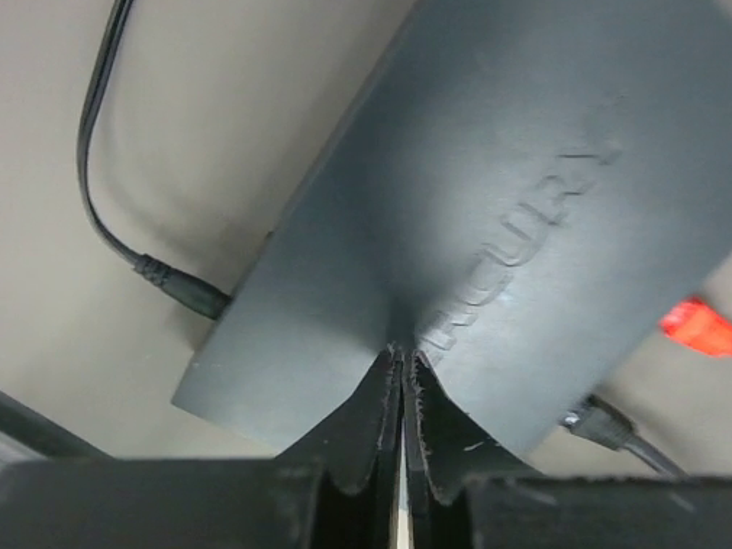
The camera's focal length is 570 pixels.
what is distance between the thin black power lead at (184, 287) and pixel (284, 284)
Approximately 2.9 cm
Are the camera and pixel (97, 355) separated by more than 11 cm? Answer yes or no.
Yes
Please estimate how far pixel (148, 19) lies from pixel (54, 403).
Approximately 12.9 cm
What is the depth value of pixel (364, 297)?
Approximately 14.3 cm
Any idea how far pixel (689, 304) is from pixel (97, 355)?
Approximately 18.0 cm
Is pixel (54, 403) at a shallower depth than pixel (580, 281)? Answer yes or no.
No
